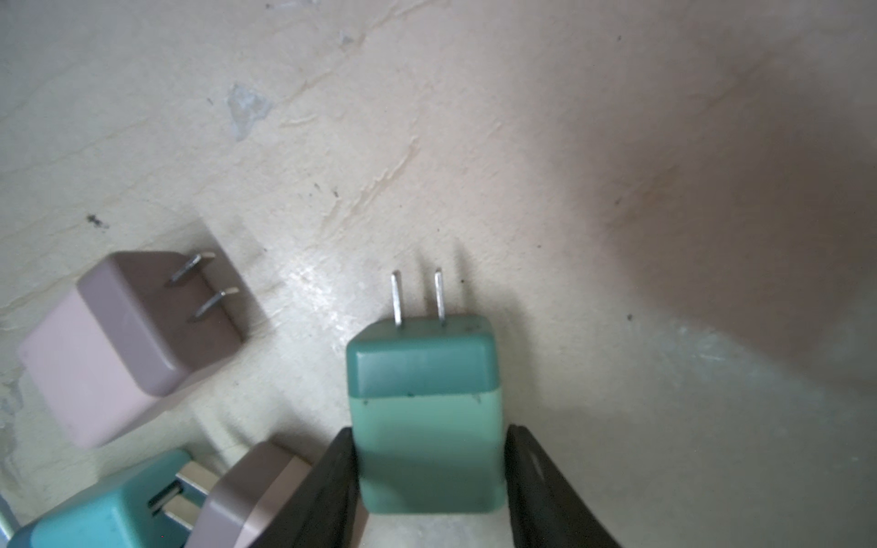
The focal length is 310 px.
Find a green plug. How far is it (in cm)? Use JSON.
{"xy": [425, 391], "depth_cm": 8.1}
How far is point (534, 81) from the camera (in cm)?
9.9
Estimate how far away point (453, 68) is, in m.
0.101
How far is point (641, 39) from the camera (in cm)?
9.5
